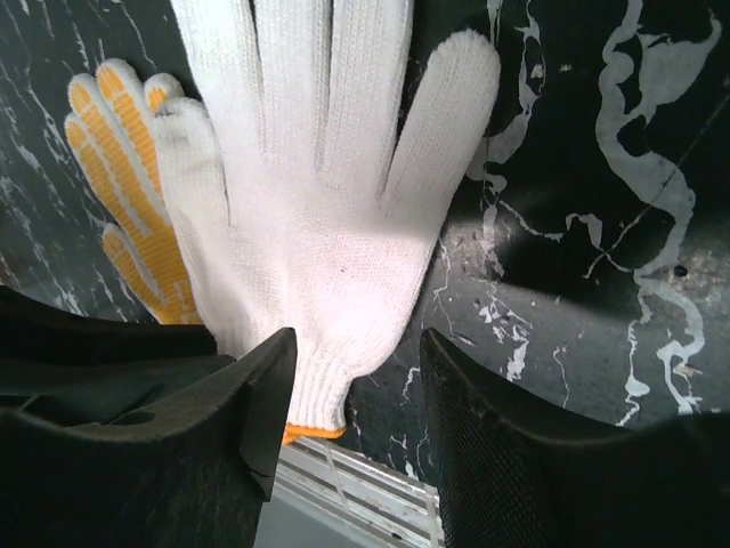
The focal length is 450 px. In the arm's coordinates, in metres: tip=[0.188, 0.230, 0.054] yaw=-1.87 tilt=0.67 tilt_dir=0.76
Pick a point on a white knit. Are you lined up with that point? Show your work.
White knit: at (313, 239)
Spot straight below the gripper: (409, 291)
Offset right in the picture ≈ -0.043 m
Offset up in the picture ≈ 0.012 m
Picture right, in the arm's axes = (cos(yaw), sin(yaw)) = (cos(-1.87), sin(-1.87)) = (-0.295, -0.956)
Picture up, in the arm's axes = (-sin(yaw), cos(yaw)) = (0.956, -0.295)
Move = offset right * picture right + offset up * picture up = -0.043 * (-0.295, -0.956) + 0.012 * (0.956, -0.295) = (0.024, 0.038) m
Target = tip + move = (0.188, 0.230) + (0.024, 0.038) = (0.212, 0.268) m
Length of the move = sqrt(0.024^2 + 0.038^2) = 0.045 m
Lined up (within 0.02 m)? 0.045 >= 0.02, so no
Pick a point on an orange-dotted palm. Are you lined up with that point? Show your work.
Orange-dotted palm: at (110, 120)
Spot straight below the gripper: (409, 291)
Offset right in the picture ≈ -0.181 m
Offset up in the picture ≈ 0.043 m
Picture right, in the arm's axes = (cos(yaw), sin(yaw)) = (cos(-1.87), sin(-1.87)) = (-0.295, -0.956)
Picture up, in the arm's axes = (-sin(yaw), cos(yaw)) = (0.956, -0.295)
Move = offset right * picture right + offset up * picture up = -0.181 * (-0.295, -0.956) + 0.043 * (0.956, -0.295) = (0.095, 0.160) m
Target = tip + move = (0.188, 0.230) + (0.095, 0.160) = (0.283, 0.390) m
Length of the move = sqrt(0.095^2 + 0.160^2) = 0.186 m
Lined up (within 0.02 m)? 0.186 >= 0.02, so no
